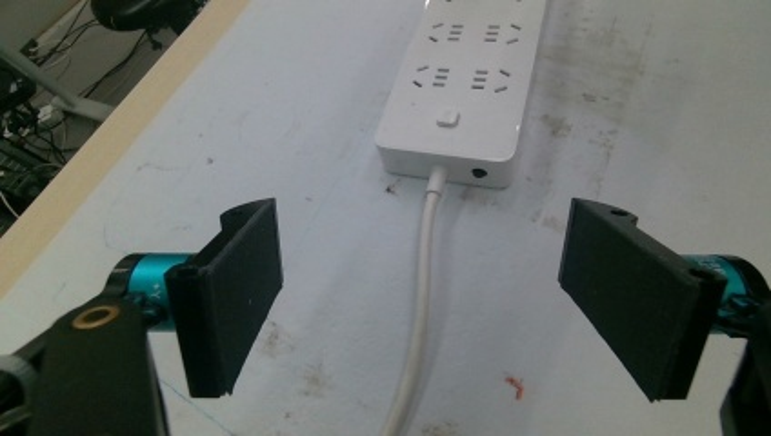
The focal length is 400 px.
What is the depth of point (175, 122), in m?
0.347
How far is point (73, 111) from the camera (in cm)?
141.7
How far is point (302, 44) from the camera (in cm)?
35.5
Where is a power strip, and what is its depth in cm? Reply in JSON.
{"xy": [451, 122], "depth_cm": 23.7}
